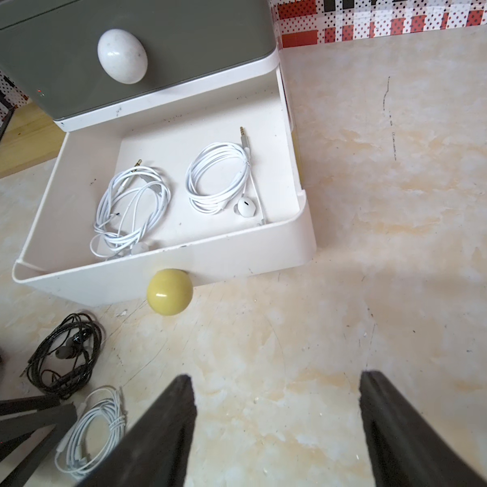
Q1. How much is the width of the yellow knob?
(A) 0.7 cm
(B) 2.8 cm
(C) 1.4 cm
A1. B

Q2. How far is it from the yellow knob at column 169, row 292 over to the closed grey drawer at column 199, row 50?
(A) 3.5 cm
(B) 15.8 cm
(C) 7.5 cm
A2. B

Q3. The pulled-out white drawer at column 242, row 248 — depth?
(A) 138.4 cm
(B) 16.9 cm
(C) 34.0 cm
(D) 68.6 cm
A3. B

